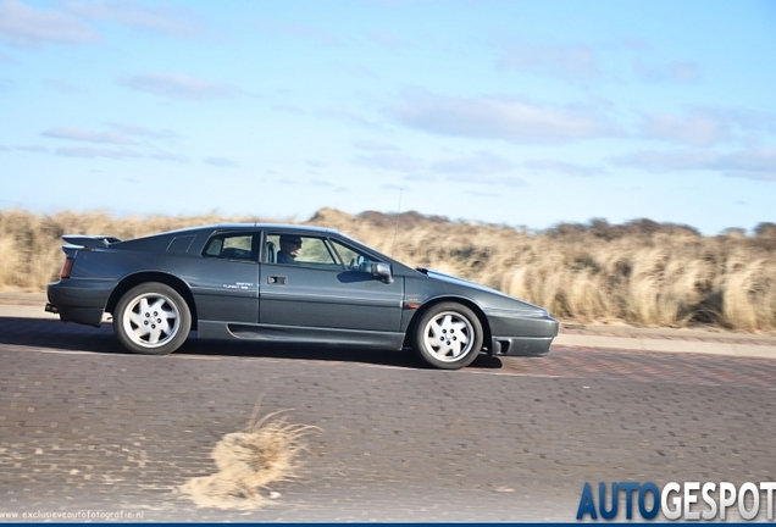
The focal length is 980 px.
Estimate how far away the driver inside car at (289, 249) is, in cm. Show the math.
Edge pixels: (289, 234), (289, 263)
Physical size ≈ 28.6 cm
Size in pixels = 263 - 234 = 29 px
Depth = focal length × physical size / size in pixels = 980 × 28.6 / 29 = 966.5 cm
